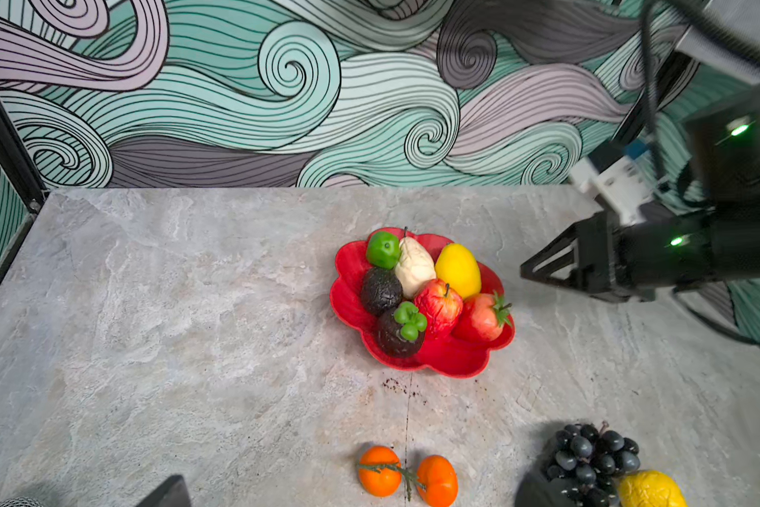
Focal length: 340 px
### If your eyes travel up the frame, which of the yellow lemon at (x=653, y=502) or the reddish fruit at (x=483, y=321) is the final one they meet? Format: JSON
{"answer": "the reddish fruit"}

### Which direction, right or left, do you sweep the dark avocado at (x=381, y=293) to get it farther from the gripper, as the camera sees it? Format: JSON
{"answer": "right"}

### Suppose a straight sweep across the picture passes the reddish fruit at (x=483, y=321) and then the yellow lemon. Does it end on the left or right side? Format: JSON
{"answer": "right"}

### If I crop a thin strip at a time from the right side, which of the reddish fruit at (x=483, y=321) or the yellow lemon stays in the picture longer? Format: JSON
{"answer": "the reddish fruit"}

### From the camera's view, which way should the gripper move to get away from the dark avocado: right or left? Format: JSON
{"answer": "left"}

